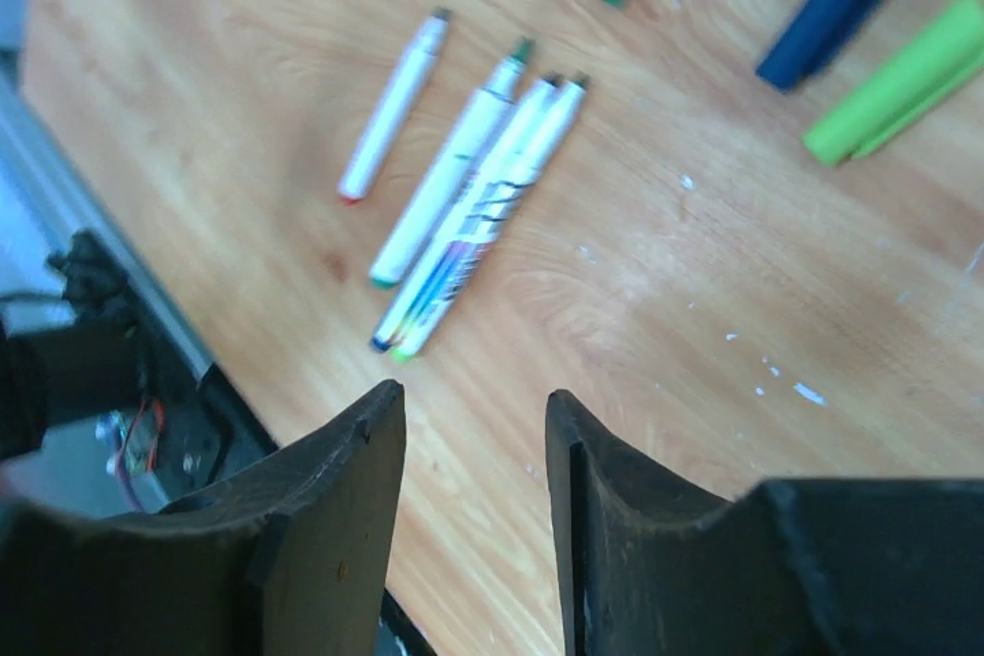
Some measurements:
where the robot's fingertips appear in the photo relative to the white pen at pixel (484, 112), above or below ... below
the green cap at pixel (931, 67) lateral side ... right
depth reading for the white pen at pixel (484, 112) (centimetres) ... 20.0
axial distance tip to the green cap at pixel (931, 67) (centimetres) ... 4.7
